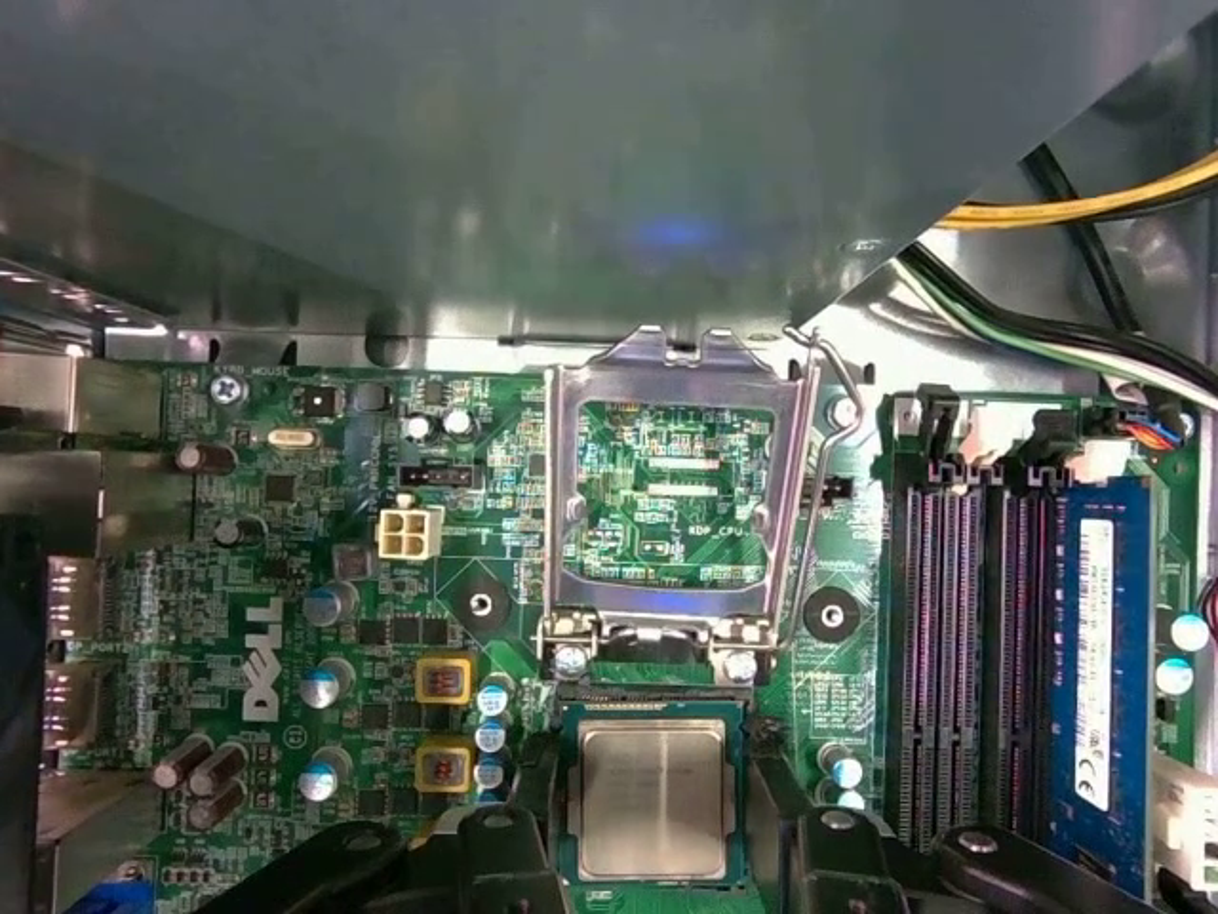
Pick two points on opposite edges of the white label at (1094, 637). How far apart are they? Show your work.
Actual span: about 5.3 cm
Endpoints: (1092, 802), (1097, 520)
Apparent span = sqrt((1097 - 1092)^2 + (802 - 520)^2) = 282 px
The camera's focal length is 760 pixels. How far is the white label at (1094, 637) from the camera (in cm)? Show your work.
Depth = focal length * actual span / apparent span = 760 * 5.3 / 282 = 14.3 cm
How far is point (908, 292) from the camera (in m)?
0.168
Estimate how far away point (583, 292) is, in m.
0.125
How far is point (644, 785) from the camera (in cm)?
15.2
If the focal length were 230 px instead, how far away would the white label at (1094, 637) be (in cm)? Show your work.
Depth = focal length * actual span / apparent span = 230 * 5.3 / 282 = 4.3 cm
